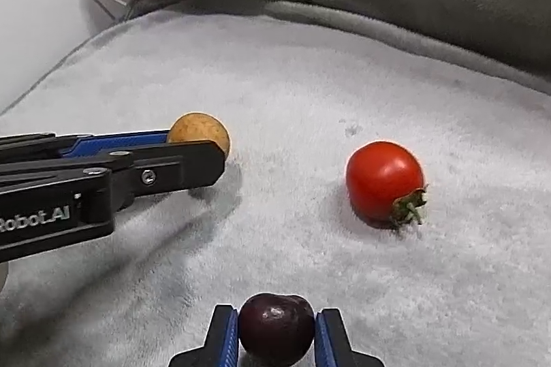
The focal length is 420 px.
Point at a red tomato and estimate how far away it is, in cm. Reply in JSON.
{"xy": [387, 188], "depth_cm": 15.6}
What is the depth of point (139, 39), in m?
0.341
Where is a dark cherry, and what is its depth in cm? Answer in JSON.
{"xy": [274, 323], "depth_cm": 11.8}
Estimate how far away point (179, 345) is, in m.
0.153
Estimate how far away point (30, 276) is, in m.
0.188
